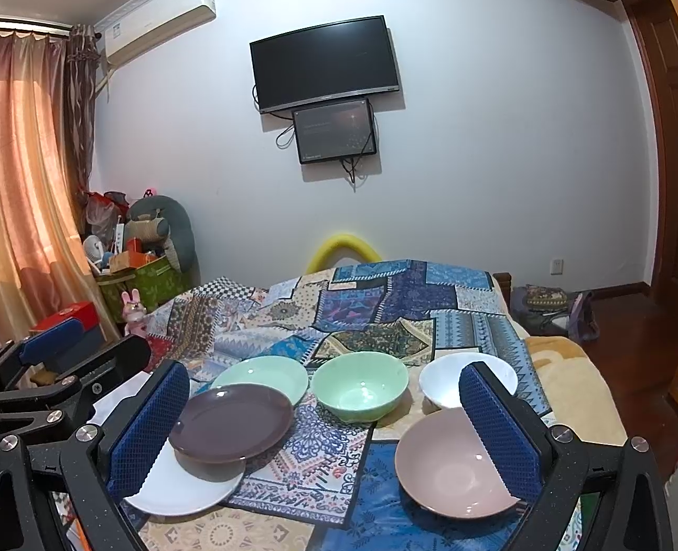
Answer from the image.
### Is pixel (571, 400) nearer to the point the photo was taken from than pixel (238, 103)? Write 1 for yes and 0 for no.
1

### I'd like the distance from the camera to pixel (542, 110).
1.30m.

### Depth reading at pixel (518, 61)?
1.23m.

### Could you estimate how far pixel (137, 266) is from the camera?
1.43m.

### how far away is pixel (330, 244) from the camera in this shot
1.68m.

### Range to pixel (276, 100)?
1.42m.

